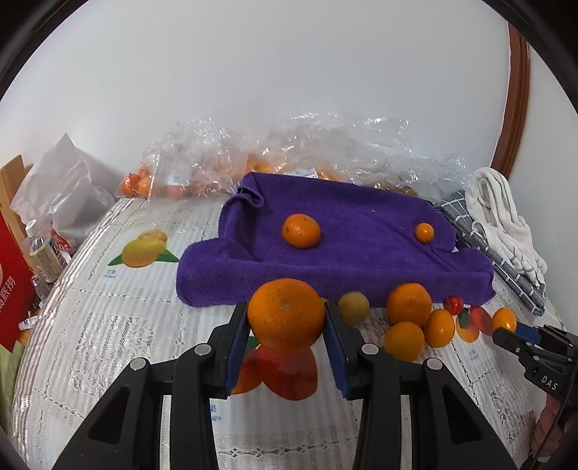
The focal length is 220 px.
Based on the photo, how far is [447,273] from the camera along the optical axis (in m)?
0.187

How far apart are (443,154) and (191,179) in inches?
22.30

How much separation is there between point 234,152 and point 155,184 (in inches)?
5.26

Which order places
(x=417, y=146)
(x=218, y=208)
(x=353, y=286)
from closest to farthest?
(x=353, y=286)
(x=218, y=208)
(x=417, y=146)

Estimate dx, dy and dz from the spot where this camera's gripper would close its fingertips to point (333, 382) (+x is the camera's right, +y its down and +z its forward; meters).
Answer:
(0.034, 0.059, 0.004)

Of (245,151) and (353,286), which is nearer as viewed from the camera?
(353,286)

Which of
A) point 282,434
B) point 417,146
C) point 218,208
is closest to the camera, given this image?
point 282,434

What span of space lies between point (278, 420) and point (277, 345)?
0.211 ft

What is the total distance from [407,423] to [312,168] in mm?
365

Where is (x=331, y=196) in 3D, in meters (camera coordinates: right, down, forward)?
(0.071, -0.085, 0.337)

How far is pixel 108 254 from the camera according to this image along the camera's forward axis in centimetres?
19.7

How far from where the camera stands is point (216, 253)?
168mm

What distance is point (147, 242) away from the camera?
0.222 metres

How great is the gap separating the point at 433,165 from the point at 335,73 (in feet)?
0.828

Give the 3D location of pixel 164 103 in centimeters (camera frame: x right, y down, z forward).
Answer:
(-23.7, -28.4, 31.1)

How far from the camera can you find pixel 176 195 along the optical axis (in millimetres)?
299

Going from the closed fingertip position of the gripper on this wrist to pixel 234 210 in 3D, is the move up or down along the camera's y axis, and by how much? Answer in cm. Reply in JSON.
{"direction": "up", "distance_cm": 7.7}

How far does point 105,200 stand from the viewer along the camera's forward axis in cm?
35.0

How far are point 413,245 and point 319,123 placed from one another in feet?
0.872

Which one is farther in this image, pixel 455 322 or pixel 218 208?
pixel 218 208

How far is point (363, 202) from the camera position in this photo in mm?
344

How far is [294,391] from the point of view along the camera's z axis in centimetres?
12.8

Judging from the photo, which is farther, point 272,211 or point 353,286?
point 272,211

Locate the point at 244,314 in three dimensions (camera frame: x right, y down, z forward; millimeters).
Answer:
(-21, 31, 103)

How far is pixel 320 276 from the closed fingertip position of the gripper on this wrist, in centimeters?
5.2

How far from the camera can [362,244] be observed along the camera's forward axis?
26.4 centimetres

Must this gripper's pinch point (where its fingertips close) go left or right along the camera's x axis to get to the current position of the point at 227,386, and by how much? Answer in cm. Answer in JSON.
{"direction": "left", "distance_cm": 1.9}
